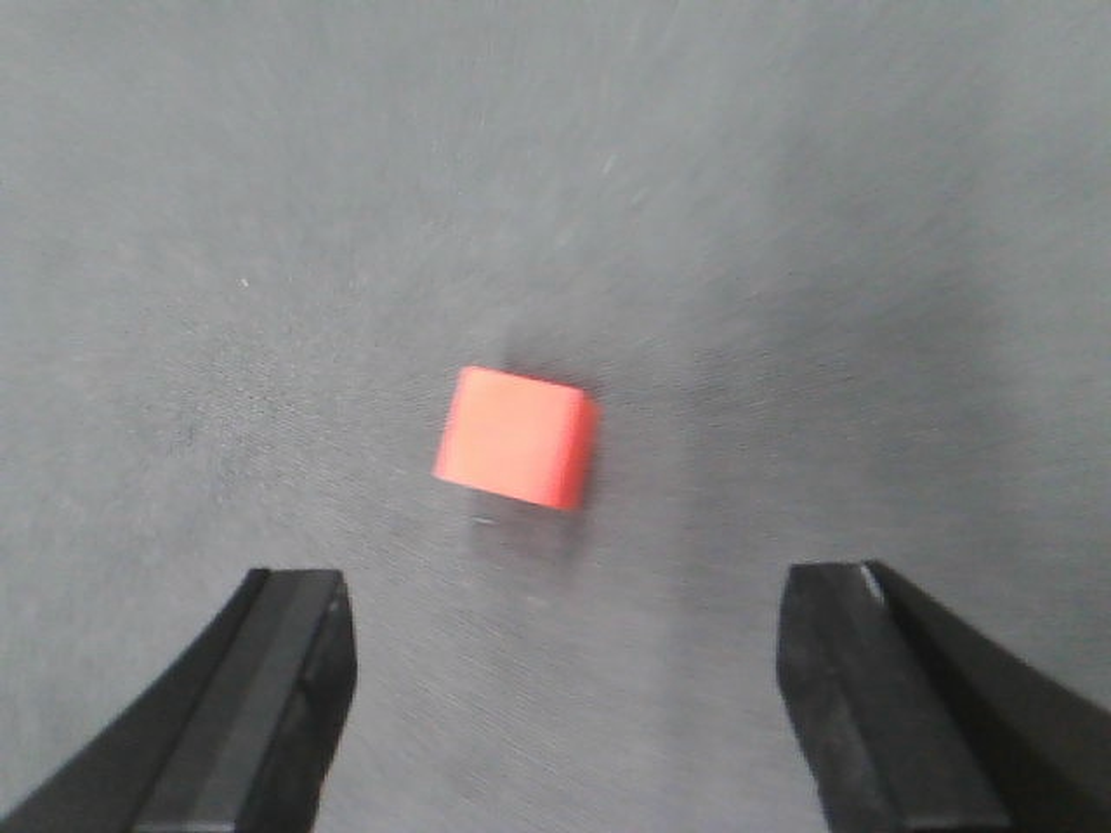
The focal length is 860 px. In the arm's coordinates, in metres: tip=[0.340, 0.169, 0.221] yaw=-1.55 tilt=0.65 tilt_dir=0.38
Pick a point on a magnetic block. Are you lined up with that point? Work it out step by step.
Magnetic block: pixel (518, 434)
Going straight down, the gripper lands at: (671, 595)
Offset right in the picture ≈ -0.041 m
Offset up in the picture ≈ 0.045 m
Picture right, in the arm's axes = (cos(yaw), sin(yaw)) = (cos(-1.55), sin(-1.55)) = (0.021, -1.000)
Picture up, in the arm's axes = (-sin(yaw), cos(yaw)) = (1.000, 0.021)
Move = offset right × picture right + offset up × picture up = -0.041 × (0.021, -1.000) + 0.045 × (1.000, 0.021) = (0.044, 0.042) m
Target = tip + move = (0.340, 0.169) + (0.044, 0.042) = (0.384, 0.211) m
Length of the move = √(0.044² + 0.042²) = 0.061 m
Lined up (within 0.02 m)? 0.061 ≥ 0.02, so no
